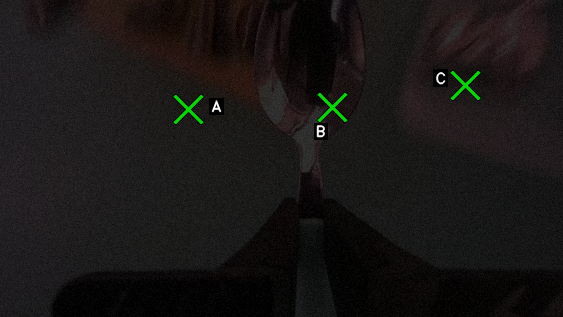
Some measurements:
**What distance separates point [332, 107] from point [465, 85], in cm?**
14.3 centimeters.

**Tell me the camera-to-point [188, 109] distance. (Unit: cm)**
22.7 centimeters.

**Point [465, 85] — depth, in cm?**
20.0 centimeters.

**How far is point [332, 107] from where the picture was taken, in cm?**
11.3 centimeters.

